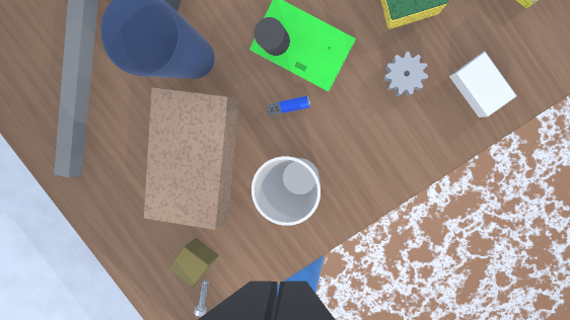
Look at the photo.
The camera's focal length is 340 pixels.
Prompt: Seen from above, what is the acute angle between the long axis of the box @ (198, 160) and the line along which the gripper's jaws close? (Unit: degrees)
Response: 83

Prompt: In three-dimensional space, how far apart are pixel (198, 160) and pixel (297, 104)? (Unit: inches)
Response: 5.2

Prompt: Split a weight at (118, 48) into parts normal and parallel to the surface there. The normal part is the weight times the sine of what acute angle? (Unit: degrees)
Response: 6

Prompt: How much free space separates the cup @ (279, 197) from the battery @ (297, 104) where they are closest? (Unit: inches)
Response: 2.2

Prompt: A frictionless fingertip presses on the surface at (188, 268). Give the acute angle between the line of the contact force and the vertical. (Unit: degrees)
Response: 0

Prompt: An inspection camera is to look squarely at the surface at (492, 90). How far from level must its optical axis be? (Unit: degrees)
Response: 90

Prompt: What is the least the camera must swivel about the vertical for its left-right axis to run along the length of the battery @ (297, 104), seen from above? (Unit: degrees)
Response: 12

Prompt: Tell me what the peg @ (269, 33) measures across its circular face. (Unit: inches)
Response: 1.3

